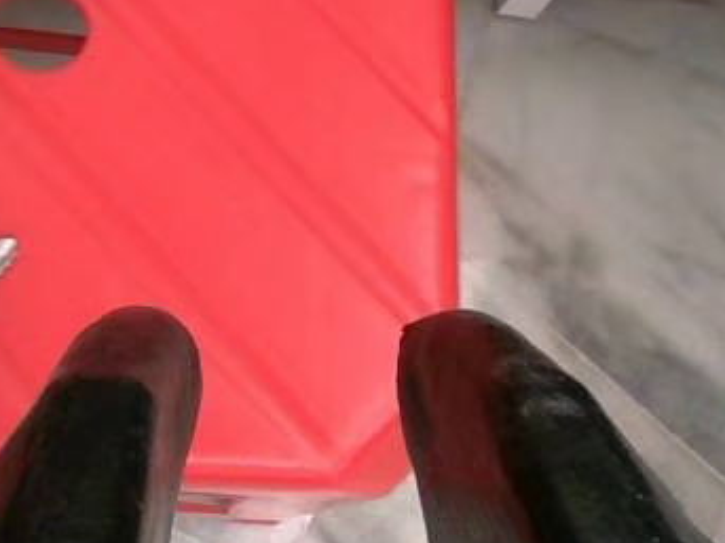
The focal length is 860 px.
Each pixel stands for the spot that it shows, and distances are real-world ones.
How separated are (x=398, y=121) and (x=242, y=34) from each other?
58 millimetres

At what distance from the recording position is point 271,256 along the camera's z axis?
0.260 metres

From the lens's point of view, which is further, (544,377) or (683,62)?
(683,62)

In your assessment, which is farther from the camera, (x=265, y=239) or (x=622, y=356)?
(x=622, y=356)

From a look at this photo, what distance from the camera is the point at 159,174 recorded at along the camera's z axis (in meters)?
0.256

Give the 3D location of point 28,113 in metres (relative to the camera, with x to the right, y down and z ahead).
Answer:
(-0.102, -0.049, 0.250)

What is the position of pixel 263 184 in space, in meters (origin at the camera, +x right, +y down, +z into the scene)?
(-0.031, -0.027, 0.265)

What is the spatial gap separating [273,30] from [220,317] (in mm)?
96

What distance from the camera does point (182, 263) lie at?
0.828 ft

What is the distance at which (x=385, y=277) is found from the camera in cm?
26.9

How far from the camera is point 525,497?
2.59 inches

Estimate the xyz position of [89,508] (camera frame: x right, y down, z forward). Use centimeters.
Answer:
(-1.9, 1.7, 5.8)

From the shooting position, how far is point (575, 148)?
0.835 metres

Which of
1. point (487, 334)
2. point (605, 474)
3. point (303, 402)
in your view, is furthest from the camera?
point (303, 402)

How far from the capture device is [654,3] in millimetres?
896

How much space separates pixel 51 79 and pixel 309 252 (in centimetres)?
9.6

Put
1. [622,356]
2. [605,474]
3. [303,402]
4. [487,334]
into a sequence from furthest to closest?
[622,356]
[303,402]
[487,334]
[605,474]

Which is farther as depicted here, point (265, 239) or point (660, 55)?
point (660, 55)

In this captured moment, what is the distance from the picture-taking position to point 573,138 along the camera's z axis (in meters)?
0.837

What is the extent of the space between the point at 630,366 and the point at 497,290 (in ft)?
0.448

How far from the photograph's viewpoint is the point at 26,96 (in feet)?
0.822

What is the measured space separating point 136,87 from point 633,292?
63.9cm

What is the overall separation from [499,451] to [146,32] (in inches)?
9.00
